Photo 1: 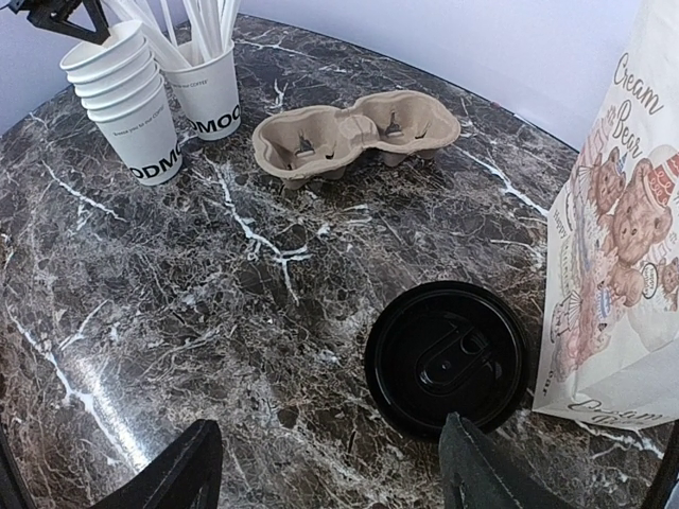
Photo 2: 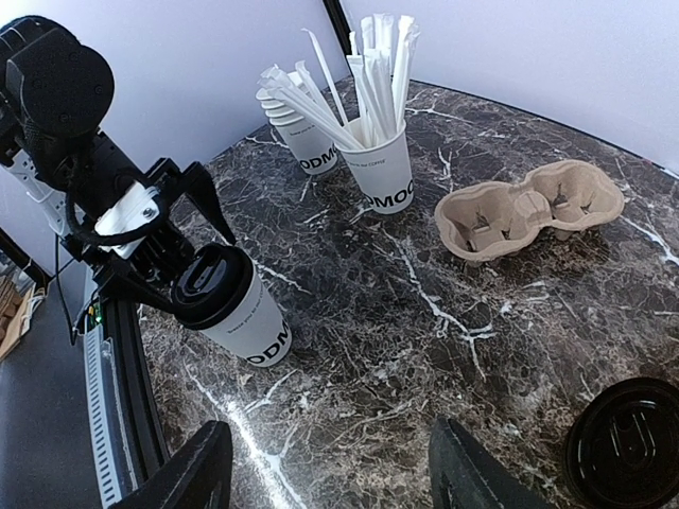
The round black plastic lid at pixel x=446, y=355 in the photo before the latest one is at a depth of 19.1 cm.
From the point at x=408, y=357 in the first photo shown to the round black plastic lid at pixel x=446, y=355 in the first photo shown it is 2.2 cm.
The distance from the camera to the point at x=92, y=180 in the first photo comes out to 40.2 cm.
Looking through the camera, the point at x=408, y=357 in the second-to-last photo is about 19.1 cm away.
